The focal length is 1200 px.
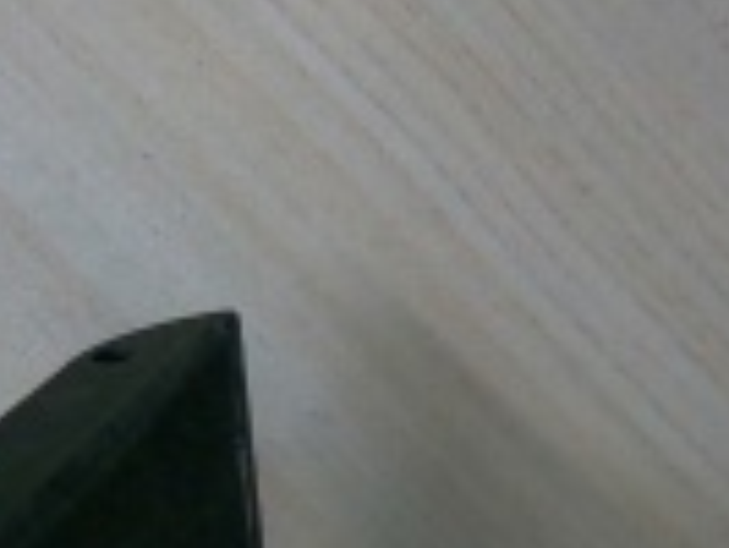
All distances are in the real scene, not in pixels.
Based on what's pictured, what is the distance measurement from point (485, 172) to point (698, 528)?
41mm

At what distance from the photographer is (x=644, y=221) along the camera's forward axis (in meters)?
0.12

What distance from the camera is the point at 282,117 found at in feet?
0.40

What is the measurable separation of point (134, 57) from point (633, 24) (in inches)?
1.92

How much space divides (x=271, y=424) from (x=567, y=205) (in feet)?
0.12

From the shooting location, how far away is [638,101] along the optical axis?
115 mm

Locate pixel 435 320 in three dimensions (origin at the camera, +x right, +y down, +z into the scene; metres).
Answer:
(0.007, 0.005, 0.118)

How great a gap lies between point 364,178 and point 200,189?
0.053ft

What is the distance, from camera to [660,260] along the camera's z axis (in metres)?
0.11

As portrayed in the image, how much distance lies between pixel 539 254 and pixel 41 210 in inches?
1.92

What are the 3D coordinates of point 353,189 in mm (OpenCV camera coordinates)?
(0, -8, 120)

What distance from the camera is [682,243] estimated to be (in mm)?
114

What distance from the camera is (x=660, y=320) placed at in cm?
11.4

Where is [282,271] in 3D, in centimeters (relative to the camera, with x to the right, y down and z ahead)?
(-0.7, 0.0, 12.1)

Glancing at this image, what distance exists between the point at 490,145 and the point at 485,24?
12 mm

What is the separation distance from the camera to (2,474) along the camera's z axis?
74 mm

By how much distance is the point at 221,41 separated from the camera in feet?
0.40

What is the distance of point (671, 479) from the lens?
0.372 ft
